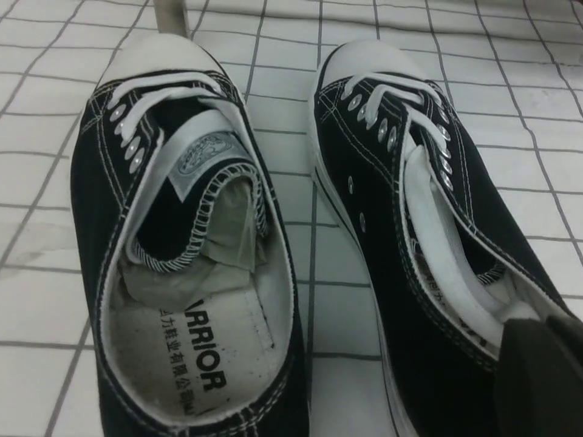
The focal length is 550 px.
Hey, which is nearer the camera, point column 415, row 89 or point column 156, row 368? point column 156, row 368
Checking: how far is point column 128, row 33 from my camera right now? 42.4 cm
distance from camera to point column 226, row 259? 20.9 cm
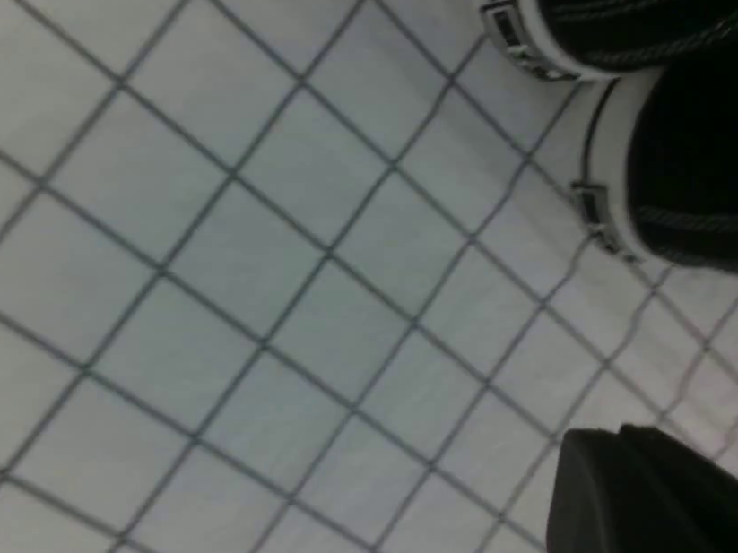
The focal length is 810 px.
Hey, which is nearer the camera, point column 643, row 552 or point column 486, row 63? point column 643, row 552
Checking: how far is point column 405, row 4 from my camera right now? 30.3 cm
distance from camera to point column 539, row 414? 35.4 cm
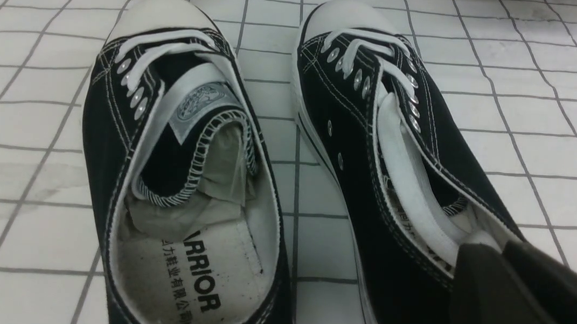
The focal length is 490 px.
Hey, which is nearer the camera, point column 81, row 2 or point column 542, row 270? point column 542, row 270
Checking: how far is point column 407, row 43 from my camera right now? 30.6 cm
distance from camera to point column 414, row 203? 20.7 cm
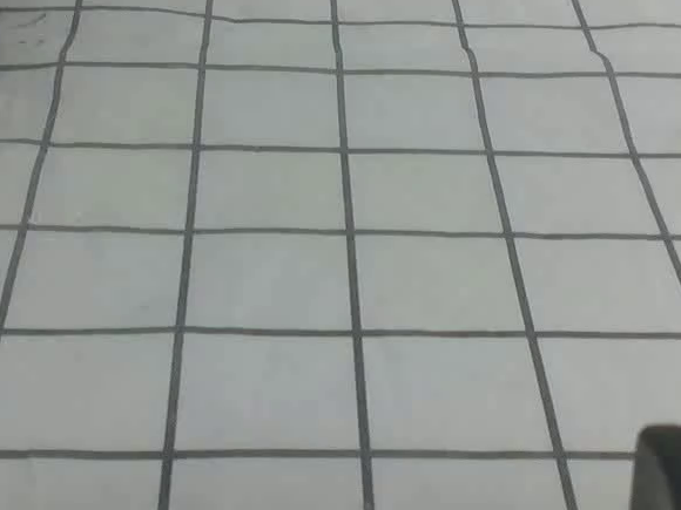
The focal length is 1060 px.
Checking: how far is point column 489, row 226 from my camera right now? 37.4 cm
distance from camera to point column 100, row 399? 31.2 cm
